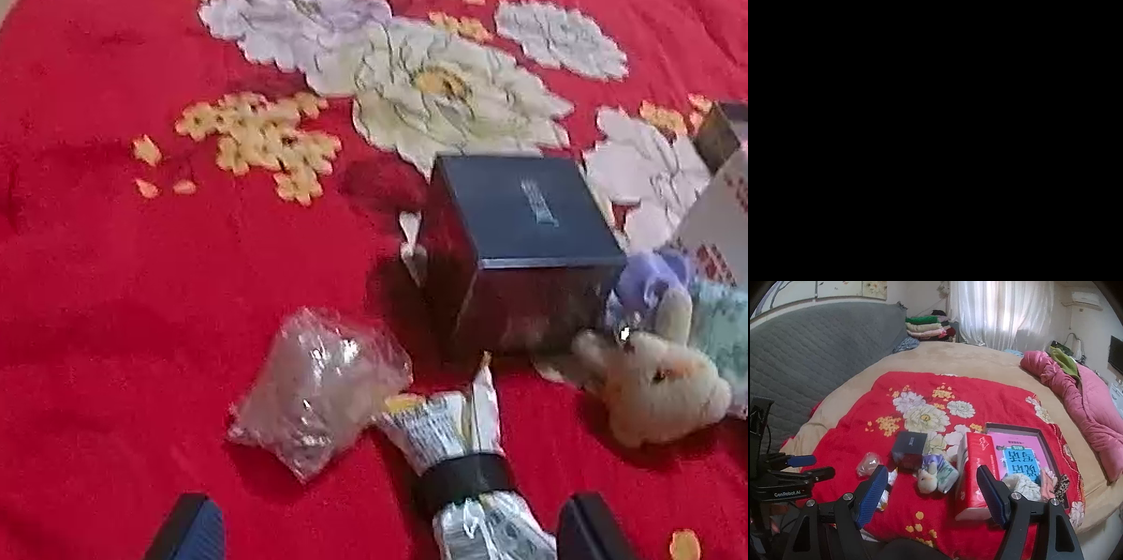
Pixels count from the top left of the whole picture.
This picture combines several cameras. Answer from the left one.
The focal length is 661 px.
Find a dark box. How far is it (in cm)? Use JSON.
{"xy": [527, 255], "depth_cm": 27.0}
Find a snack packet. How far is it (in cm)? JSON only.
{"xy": [477, 506], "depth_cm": 24.2}
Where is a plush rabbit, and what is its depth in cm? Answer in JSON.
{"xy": [660, 389], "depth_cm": 27.4}
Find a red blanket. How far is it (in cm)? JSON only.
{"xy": [59, 250], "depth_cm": 29.5}
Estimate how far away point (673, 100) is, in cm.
46.3
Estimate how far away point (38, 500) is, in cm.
23.3
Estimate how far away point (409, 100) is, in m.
0.393
